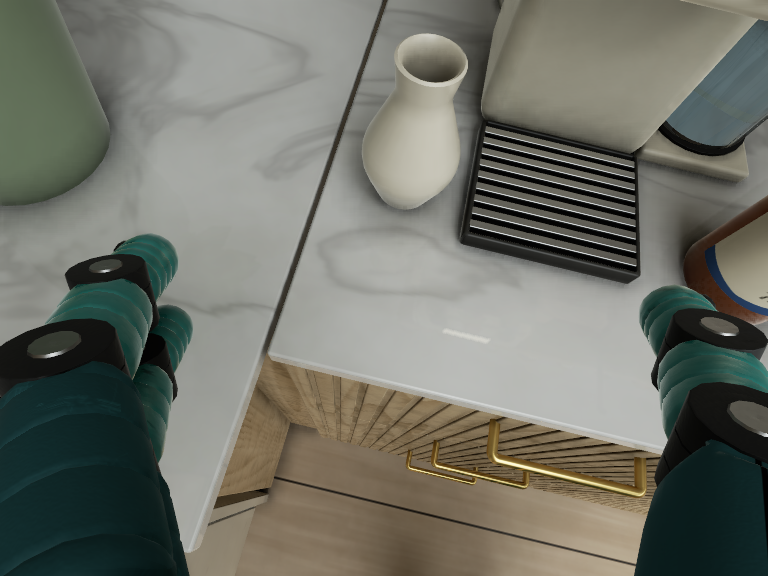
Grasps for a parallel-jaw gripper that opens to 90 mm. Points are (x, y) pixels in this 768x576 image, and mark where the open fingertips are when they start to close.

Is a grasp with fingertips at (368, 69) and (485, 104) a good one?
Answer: Yes

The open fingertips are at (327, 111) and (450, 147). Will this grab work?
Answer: No

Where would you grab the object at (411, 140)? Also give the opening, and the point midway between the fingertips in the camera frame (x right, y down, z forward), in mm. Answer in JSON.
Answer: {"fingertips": [[372, 95], [469, 117]], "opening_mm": 71, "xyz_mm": [26, -129, 308]}

